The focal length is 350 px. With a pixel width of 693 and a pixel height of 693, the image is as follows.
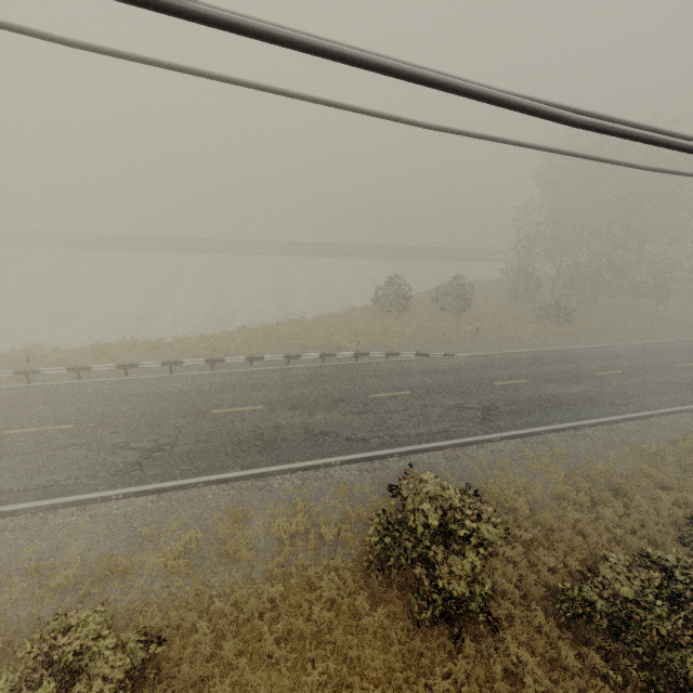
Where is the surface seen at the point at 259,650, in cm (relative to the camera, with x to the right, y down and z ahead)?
(-203, 709, 809)

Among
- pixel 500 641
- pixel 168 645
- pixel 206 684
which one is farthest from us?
pixel 500 641

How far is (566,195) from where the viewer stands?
3020 cm

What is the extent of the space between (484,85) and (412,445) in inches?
516

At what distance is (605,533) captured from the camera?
1174 cm

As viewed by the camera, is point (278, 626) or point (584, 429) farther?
point (584, 429)

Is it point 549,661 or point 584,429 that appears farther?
point 584,429

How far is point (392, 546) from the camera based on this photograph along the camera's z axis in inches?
344

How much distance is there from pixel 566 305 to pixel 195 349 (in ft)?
93.7

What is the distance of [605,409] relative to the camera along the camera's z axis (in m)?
18.1

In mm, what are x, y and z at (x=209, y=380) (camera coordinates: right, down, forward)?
(-6918, 1723, 17500)

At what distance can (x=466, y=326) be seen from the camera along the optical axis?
2712 cm

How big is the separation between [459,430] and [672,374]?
56.9 ft

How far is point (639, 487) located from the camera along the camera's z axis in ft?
45.3

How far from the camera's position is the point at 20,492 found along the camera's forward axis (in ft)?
36.5

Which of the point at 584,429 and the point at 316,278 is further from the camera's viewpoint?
the point at 316,278

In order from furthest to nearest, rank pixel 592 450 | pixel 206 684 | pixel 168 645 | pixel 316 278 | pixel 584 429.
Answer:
pixel 316 278 → pixel 584 429 → pixel 592 450 → pixel 168 645 → pixel 206 684

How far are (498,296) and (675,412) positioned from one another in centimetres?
1832

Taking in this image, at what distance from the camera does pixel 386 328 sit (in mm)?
25359
